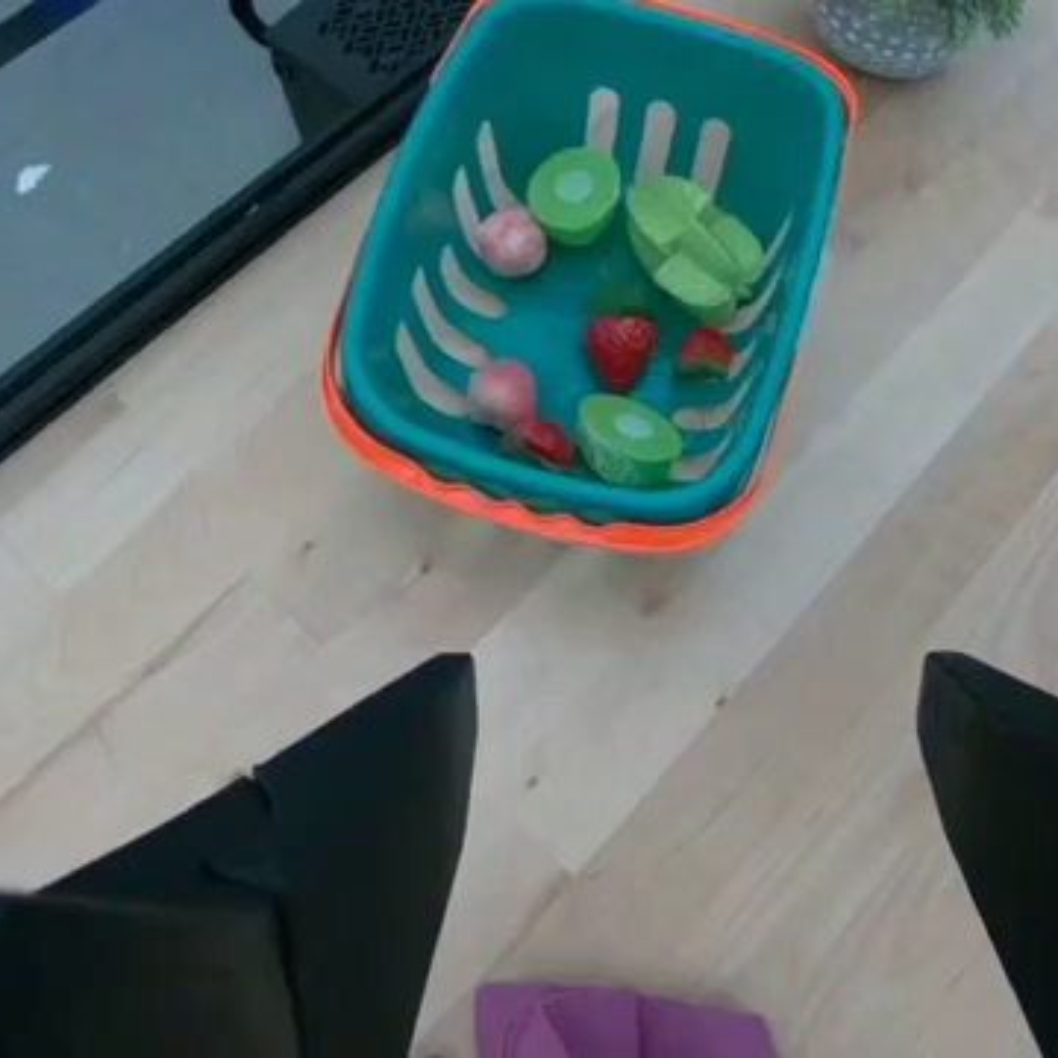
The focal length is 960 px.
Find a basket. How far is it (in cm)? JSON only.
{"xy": [712, 104], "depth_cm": 42.1}
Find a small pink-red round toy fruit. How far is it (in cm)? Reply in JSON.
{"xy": [504, 395], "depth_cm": 40.7}
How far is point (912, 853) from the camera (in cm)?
38.9
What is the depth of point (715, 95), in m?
0.42
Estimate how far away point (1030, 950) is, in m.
0.08
